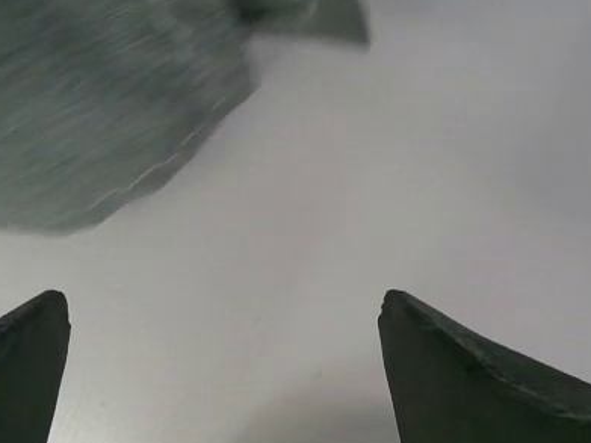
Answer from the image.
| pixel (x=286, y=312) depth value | 34 centimeters |
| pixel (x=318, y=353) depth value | 34 centimeters |
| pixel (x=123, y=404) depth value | 32 centimeters |
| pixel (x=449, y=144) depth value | 35 centimeters |
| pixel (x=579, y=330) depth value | 35 centimeters |
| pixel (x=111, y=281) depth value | 33 centimeters |
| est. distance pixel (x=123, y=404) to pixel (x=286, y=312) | 11 centimeters |
